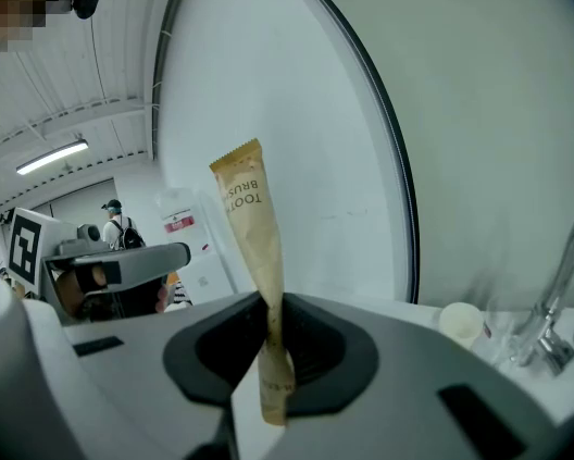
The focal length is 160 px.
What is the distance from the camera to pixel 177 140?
1071mm

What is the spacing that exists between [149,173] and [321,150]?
12.616 ft

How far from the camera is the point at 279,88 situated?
0.301 m

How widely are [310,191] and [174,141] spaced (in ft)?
4.936

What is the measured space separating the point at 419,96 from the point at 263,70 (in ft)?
1.245

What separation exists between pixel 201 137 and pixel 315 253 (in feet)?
2.544

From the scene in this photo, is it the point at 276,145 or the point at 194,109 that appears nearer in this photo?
the point at 276,145

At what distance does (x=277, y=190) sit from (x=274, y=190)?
0.013 m

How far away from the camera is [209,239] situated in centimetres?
103.6

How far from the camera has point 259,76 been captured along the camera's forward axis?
0.321 metres

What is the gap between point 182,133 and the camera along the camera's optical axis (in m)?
0.927

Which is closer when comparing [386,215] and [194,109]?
[386,215]

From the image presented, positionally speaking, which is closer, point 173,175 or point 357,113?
point 357,113

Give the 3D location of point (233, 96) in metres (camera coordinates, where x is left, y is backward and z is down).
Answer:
(0.178, -0.421, -0.435)

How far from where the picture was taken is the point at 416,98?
23.6cm

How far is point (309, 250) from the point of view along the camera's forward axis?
44.4 centimetres

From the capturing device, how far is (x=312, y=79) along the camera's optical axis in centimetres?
24.4

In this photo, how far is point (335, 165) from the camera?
0.297 m

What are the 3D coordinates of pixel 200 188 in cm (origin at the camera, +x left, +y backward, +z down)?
(55.3, -95.1, -25.6)

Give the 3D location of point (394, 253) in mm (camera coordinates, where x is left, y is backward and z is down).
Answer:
(-203, -283, 49)

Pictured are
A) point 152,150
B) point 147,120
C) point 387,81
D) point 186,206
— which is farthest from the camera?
point 152,150

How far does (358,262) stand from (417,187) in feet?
0.745

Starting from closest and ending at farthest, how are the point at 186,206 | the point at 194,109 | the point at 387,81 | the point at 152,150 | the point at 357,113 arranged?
the point at 357,113 < the point at 387,81 < the point at 194,109 < the point at 186,206 < the point at 152,150
